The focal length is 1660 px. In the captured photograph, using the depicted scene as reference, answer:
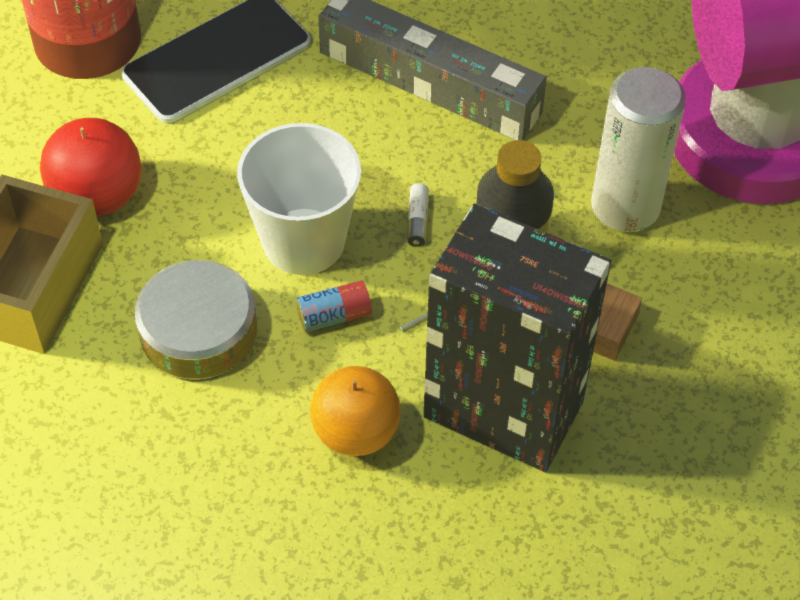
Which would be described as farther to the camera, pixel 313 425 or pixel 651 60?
pixel 651 60

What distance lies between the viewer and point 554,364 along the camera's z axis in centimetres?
102.8

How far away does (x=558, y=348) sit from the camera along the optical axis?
1011 mm

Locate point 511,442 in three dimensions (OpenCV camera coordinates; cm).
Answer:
(7.6, 9.7, 113.0)

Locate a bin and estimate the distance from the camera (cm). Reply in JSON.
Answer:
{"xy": [28, 253], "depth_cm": 123.6}

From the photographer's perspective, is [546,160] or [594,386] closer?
[594,386]

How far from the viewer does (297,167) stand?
48.37 inches

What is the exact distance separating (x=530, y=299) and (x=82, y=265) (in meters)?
0.376

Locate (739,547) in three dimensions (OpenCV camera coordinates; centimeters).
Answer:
(22.8, 16.6, 111.1)

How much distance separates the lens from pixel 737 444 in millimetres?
1154

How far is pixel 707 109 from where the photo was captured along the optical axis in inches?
50.34

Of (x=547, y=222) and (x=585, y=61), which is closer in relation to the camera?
(x=547, y=222)

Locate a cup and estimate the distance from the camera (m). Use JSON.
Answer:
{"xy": [300, 188], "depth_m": 1.244}

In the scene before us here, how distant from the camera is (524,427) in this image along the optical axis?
3.627ft

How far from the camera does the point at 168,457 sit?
114.5 centimetres

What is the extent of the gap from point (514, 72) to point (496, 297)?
32.9 centimetres

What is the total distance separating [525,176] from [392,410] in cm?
18.2

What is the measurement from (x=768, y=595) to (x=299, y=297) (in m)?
0.385

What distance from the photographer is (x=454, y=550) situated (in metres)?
1.107
